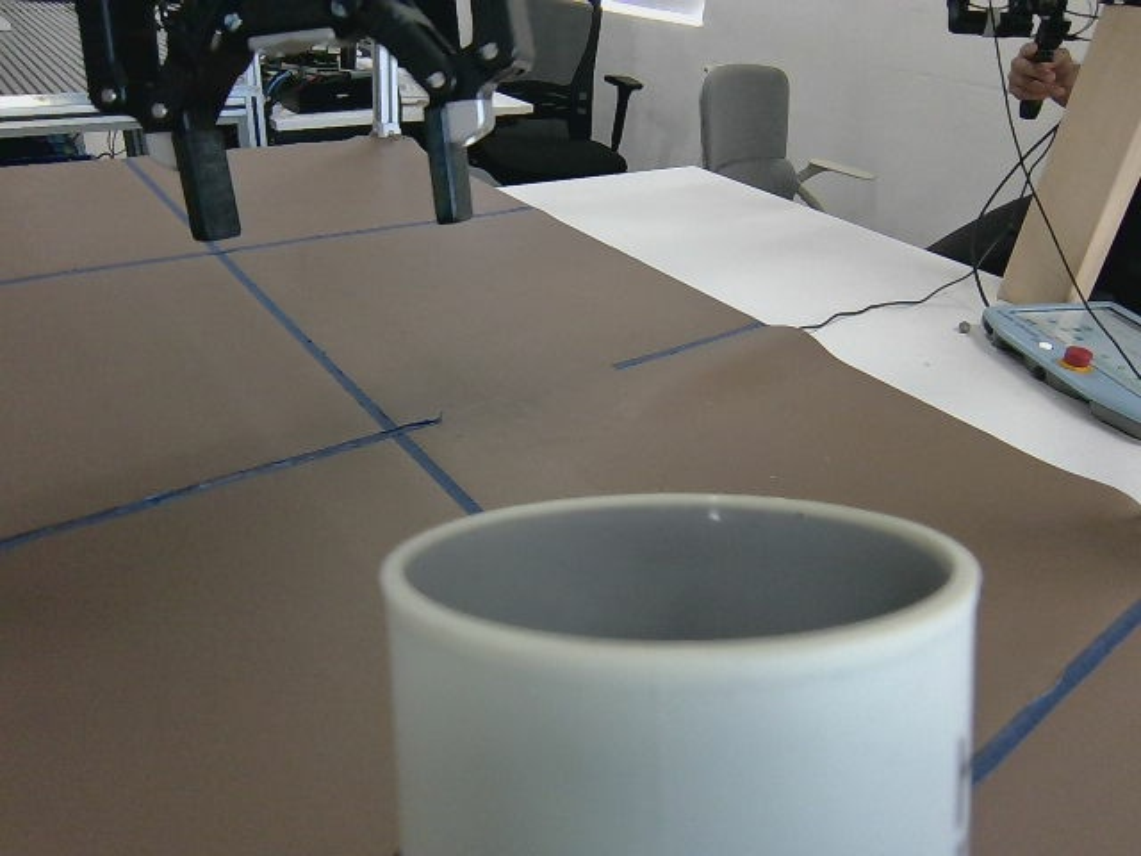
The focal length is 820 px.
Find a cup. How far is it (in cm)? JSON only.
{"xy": [664, 673], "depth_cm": 9.1}
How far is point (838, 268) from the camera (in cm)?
127.3
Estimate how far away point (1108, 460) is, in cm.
83.7
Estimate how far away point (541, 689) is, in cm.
9.4
